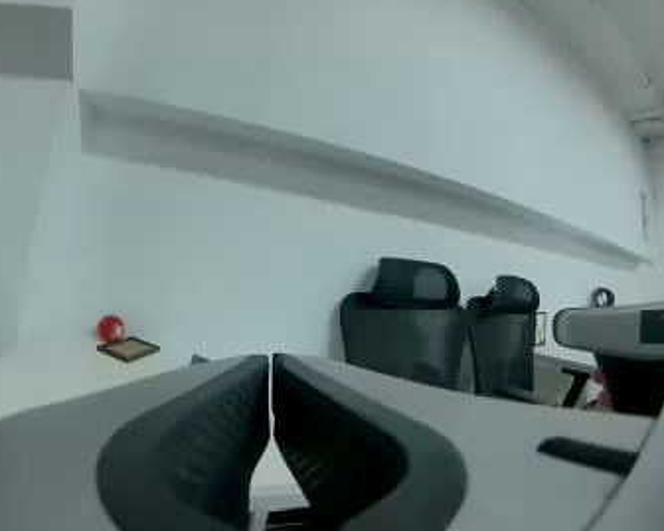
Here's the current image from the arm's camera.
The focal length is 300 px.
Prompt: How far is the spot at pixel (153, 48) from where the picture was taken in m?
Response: About 0.663 m

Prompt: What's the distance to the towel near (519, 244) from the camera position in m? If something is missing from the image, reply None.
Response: None

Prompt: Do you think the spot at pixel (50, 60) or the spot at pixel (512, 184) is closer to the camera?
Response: The spot at pixel (50, 60)

